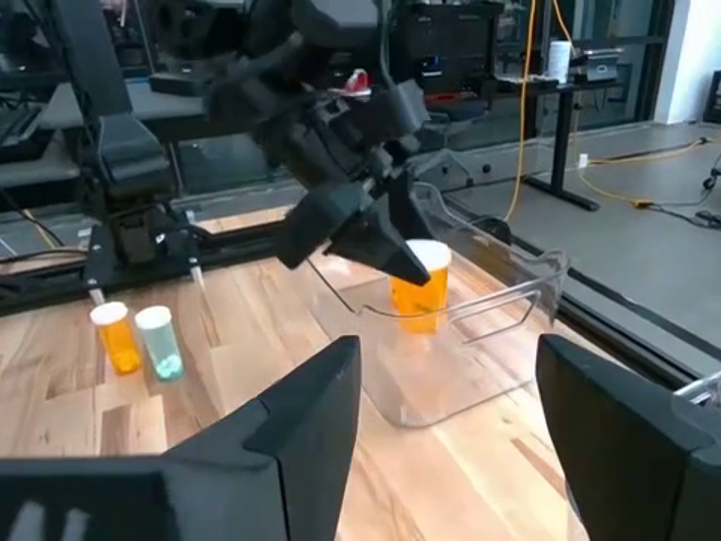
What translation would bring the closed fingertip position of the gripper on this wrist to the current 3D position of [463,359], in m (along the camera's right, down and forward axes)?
(0.070, 0.061, 0.318)

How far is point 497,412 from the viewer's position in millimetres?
366

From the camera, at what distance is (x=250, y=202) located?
3.328 metres

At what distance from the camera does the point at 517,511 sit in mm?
290

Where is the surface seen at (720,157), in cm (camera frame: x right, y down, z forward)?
(290.4, -91.9, 363.4)

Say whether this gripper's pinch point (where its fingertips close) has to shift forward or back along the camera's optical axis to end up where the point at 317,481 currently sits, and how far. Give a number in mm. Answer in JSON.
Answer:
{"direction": "back", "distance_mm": 34}

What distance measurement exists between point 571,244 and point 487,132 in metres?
1.521

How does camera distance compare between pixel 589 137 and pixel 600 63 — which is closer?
pixel 600 63

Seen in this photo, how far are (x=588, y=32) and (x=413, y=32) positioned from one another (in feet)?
10.570

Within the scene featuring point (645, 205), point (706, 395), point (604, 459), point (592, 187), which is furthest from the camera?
point (592, 187)

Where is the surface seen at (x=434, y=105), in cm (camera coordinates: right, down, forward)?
(35.7, -78.2, 229.1)

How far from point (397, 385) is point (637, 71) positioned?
18.012 ft

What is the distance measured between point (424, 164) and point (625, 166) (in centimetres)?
167.0

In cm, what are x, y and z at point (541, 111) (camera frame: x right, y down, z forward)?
(141.5, -123.9, 367.2)

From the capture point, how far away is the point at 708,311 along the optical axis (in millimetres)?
1903

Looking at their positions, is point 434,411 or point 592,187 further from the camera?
point 592,187

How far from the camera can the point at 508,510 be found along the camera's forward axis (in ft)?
0.958

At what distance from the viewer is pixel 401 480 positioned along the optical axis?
1.050ft

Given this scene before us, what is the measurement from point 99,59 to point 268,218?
30.2cm

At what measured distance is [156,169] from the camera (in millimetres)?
559

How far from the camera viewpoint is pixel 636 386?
7.4 centimetres

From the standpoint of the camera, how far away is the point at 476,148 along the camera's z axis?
12.444 ft

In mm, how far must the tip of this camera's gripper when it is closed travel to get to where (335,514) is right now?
42

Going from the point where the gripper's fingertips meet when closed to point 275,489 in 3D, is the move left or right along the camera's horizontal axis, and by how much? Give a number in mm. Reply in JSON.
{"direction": "left", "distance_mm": 32}

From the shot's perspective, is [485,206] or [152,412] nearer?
[152,412]

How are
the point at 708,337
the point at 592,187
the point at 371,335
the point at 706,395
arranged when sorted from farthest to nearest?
1. the point at 592,187
2. the point at 708,337
3. the point at 371,335
4. the point at 706,395

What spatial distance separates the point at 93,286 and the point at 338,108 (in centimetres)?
36.4
